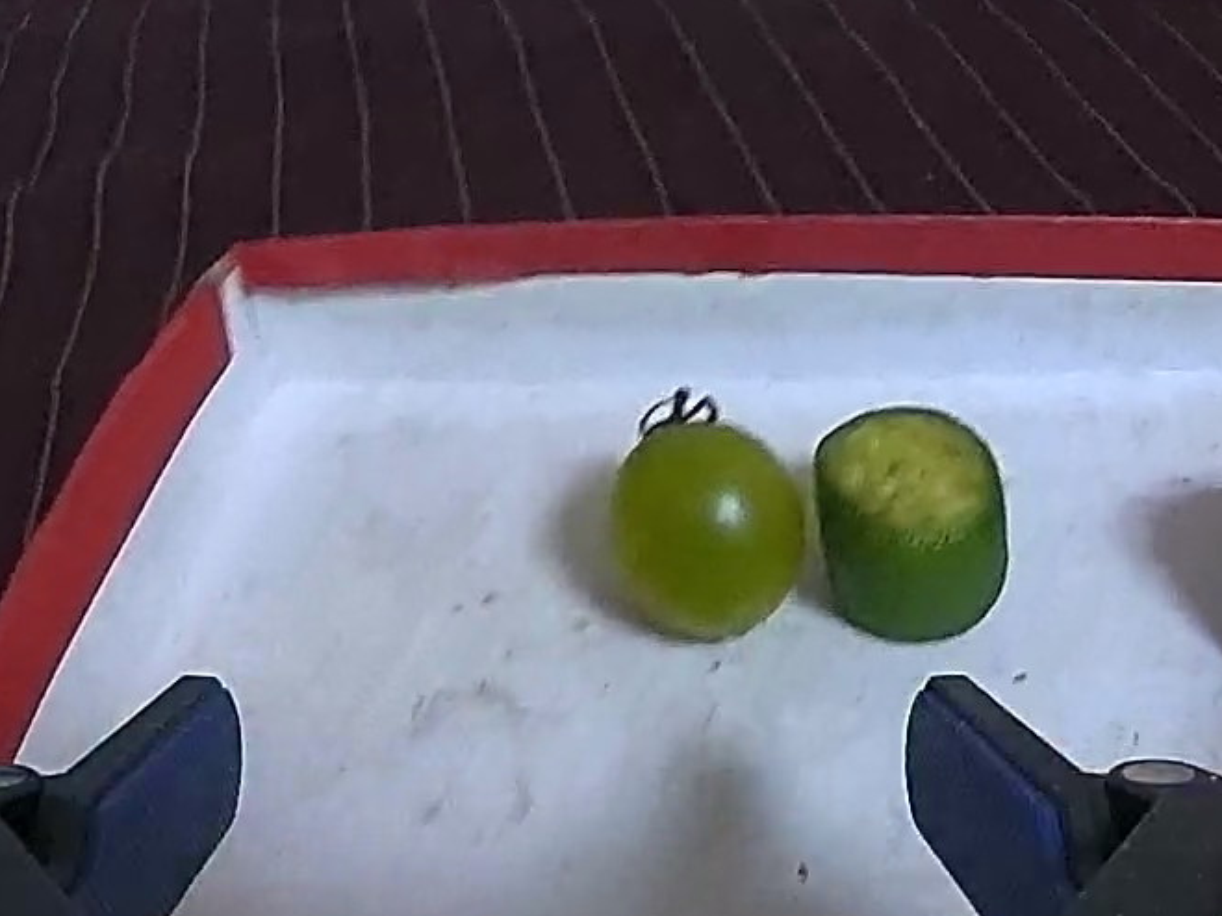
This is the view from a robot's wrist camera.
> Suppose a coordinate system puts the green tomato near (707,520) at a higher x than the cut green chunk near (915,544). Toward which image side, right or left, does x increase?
left
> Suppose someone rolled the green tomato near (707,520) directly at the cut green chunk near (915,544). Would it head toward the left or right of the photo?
right
